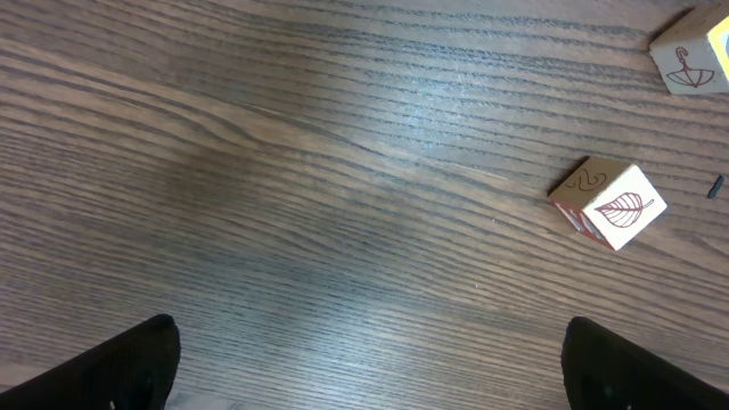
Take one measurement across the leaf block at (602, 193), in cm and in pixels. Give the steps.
Physical size ≈ 4.0 cm
Edge pixels: (580, 168), (638, 233)
Size in the image = √((638 − 580)² + (233 − 168)²) = 87 px
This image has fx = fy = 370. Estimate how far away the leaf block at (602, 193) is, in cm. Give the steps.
Distance from the camera = focal length × physical size / size in the image = 370 × 4.0 / 87 = 17.0 cm
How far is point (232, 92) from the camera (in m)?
0.170
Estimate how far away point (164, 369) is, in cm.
8.7
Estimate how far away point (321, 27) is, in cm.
16.7
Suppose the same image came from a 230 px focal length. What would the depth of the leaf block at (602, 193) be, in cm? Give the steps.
Distance from the camera = focal length × physical size / size in the image = 230 × 4.0 / 87 = 10.6 cm
